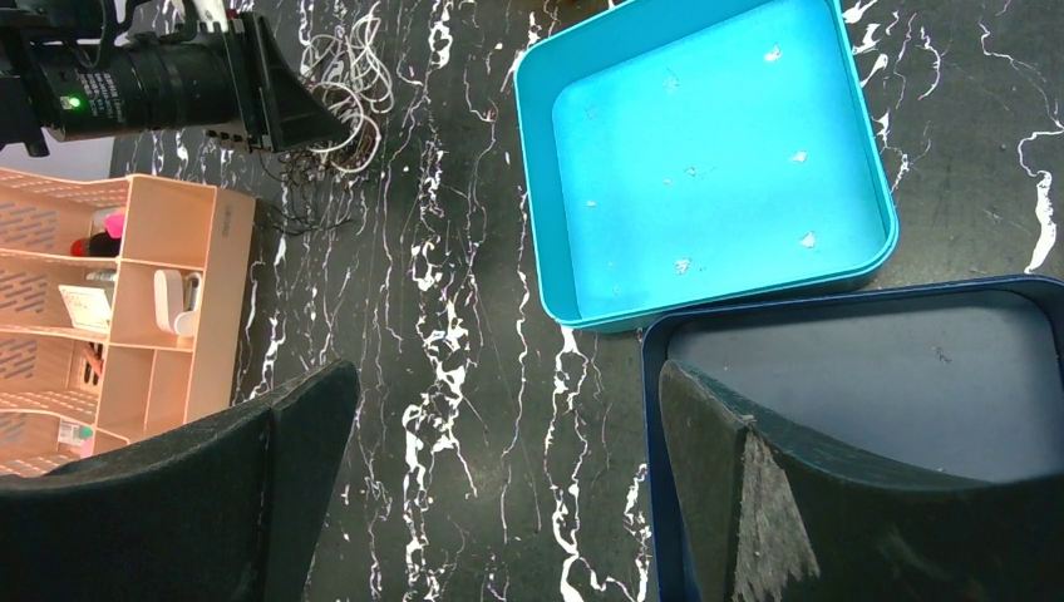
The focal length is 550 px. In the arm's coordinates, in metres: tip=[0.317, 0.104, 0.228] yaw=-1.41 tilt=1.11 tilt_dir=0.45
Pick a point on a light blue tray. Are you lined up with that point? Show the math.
Light blue tray: at (710, 191)
Where the gripper would land if lowered vertically: (692, 382)
Gap right in the image ≈ 0.019 m
Gap up in the image ≈ 0.116 m
Image right, in the arm's axes = (cos(yaw), sin(yaw)) = (cos(-1.41), sin(-1.41)) = (0.160, -0.987)
Image up, in the arm's axes = (-sin(yaw), cos(yaw)) = (0.987, 0.160)
Move = gap right * image right + gap up * image up = 0.019 * (0.160, -0.987) + 0.116 * (0.987, 0.160) = (0.118, 0.000) m
Target = tip + move = (0.317, 0.104) + (0.118, 0.000) = (0.435, 0.104) m
Length of the move = sqrt(0.118^2 + 0.000^2) = 0.118 m
Lined up (within 0.02 m)? 0.118 >= 0.02, so no
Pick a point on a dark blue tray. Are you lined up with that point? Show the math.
Dark blue tray: at (917, 369)
Where the gripper would land if lowered vertically: (692, 382)
Gap right in the image ≈ 0.114 m
Gap up in the image ≈ 0.004 m
Image right, in the arm's axes = (cos(yaw), sin(yaw)) = (cos(-1.41), sin(-1.41)) = (0.160, -0.987)
Image up, in the arm's axes = (-sin(yaw), cos(yaw)) = (0.987, 0.160)
Move = gap right * image right + gap up * image up = 0.114 * (0.160, -0.987) + 0.004 * (0.987, 0.160) = (0.022, -0.112) m
Target = tip + move = (0.317, 0.104) + (0.022, -0.112) = (0.339, -0.008) m
Length of the move = sqrt(0.022^2 + (-0.112)^2) = 0.114 m
Lined up (within 0.02 m)? 0.114 >= 0.02, so no
